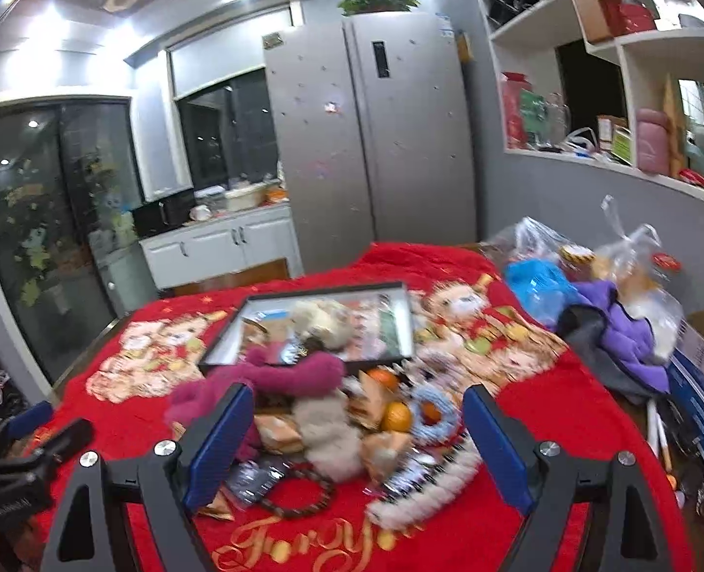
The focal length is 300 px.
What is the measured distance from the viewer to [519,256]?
56.6cm

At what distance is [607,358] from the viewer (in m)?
0.276

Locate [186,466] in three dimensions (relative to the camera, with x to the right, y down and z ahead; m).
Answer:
(-0.045, 0.048, 0.061)

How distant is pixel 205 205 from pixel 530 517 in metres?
2.297

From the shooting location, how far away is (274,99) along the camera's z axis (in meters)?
1.165

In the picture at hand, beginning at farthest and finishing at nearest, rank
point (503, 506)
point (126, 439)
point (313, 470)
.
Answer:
1. point (126, 439)
2. point (313, 470)
3. point (503, 506)

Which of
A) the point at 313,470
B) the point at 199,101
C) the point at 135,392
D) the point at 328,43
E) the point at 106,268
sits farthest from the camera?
the point at 199,101

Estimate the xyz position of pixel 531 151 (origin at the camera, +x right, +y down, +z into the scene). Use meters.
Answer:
(0.613, -0.474, 0.828)

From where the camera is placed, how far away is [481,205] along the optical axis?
1383 millimetres

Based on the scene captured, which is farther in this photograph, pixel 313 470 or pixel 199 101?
pixel 199 101

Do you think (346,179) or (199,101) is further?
(199,101)

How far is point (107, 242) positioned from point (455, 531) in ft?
9.256

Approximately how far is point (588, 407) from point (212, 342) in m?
0.537

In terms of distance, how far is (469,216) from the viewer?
1378 mm

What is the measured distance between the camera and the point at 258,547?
179 mm

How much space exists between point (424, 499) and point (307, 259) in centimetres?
138.7

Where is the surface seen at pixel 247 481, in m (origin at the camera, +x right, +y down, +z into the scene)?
(-0.106, 0.194, 0.241)

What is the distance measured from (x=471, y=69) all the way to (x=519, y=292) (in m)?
1.227

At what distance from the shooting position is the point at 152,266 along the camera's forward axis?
1970 millimetres

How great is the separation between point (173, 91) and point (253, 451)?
2.705 meters

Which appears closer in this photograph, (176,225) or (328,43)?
(328,43)

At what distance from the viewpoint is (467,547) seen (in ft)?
0.520

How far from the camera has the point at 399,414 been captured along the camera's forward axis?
0.899 feet
